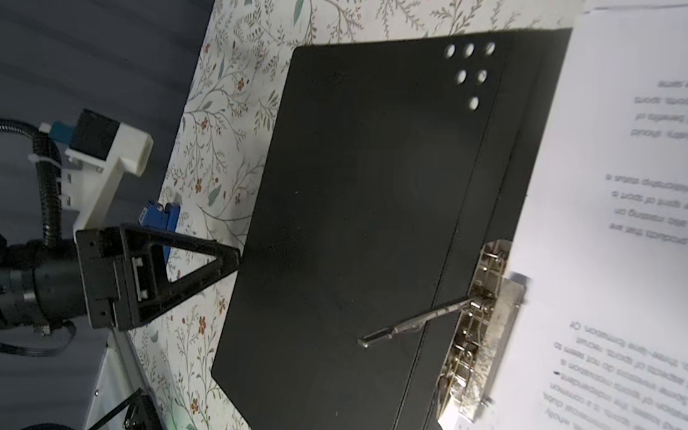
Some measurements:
The spot at 26,193 is less than 10 inches from camera, true? (Y/N) N
Please tell me the depth of the spot at 43,64 as seen from the camera. Give it in inches. 23.0
Distance of the spot at 43,64 relative to the spot at 326,61? Give it in inches. 16.1
